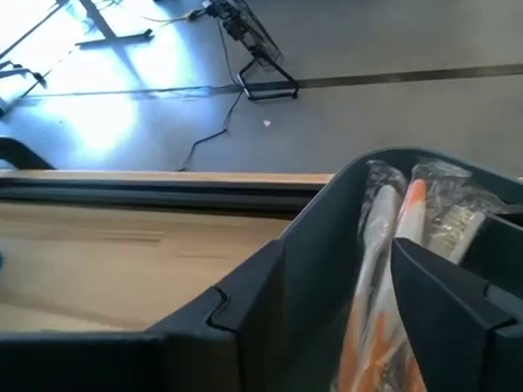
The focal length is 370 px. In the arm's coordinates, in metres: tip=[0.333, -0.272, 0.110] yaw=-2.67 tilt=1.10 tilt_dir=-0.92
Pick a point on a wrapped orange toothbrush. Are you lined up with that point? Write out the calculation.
Wrapped orange toothbrush: at (365, 282)
Where the gripper would land, going straight down: (380, 322)
Error right in the picture ≈ -0.003 m
Error up in the picture ≈ 0.017 m
Picture right, in the arm's axes = (cos(yaw), sin(yaw)) = (cos(-2.67), sin(-2.67)) = (-0.891, -0.454)
Picture up, in the arm's axes = (-sin(yaw), cos(yaw)) = (0.454, -0.891)
Move = error right * picture right + error up * picture up = -0.003 * (-0.891, -0.454) + 0.017 * (0.454, -0.891) = (0.010, -0.014) m
New position = tip + move = (0.333, -0.272) + (0.010, -0.014) = (0.343, -0.286) m
Distance to move = sqrt(0.010^2 + (-0.014)^2) = 0.017 m
Lined up (within 0.02 m)? 0.017 < 0.02, so yes
